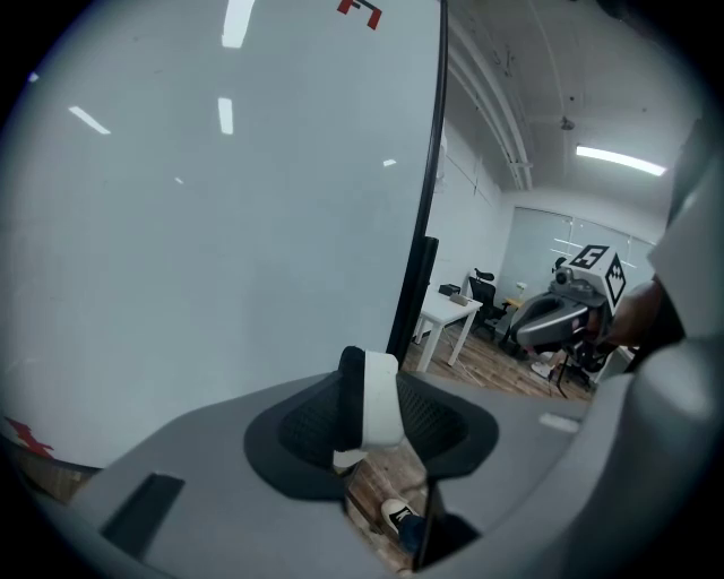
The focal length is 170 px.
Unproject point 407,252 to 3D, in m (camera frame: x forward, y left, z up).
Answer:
(0.198, -0.052, 0.043)

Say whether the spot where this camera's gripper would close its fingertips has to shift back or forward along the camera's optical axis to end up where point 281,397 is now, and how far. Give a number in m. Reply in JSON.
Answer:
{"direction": "back", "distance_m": 0.038}

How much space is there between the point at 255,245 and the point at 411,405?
0.467ft

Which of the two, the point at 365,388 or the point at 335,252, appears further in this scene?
the point at 335,252

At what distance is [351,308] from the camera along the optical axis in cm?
17.5

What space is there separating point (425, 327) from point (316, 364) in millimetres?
2172

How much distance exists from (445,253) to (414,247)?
1.936 m

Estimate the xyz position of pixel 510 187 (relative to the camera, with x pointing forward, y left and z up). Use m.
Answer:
(2.377, -2.801, 1.942)

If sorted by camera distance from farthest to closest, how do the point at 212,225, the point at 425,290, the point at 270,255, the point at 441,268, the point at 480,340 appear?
the point at 480,340 > the point at 441,268 > the point at 425,290 > the point at 270,255 > the point at 212,225

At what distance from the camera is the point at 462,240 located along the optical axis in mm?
2034

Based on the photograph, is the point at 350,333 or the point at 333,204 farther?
the point at 350,333

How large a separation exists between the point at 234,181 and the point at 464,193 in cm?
241.0

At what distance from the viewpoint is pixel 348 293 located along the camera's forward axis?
16.7 centimetres

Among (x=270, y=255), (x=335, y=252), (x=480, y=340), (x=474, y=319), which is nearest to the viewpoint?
(x=270, y=255)

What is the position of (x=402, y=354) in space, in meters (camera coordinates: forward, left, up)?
(0.251, -0.059, -0.103)

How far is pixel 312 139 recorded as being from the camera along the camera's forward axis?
9.8 cm

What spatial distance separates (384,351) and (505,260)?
389.4 cm

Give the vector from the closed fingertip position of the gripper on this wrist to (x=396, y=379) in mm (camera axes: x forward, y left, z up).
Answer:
(-7, -13, -6)

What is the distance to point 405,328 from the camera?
0.238 meters

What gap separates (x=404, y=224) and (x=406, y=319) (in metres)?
0.128

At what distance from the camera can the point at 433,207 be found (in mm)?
1526

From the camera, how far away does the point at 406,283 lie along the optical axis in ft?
0.705

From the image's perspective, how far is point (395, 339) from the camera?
9.61 inches

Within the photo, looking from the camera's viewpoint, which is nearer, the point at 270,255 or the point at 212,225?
the point at 212,225

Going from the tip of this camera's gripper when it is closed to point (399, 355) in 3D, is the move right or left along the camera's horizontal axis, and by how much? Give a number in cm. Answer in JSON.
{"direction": "right", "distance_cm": 4.7}

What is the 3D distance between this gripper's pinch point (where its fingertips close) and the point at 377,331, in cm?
10.6

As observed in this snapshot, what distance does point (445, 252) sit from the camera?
6.170ft
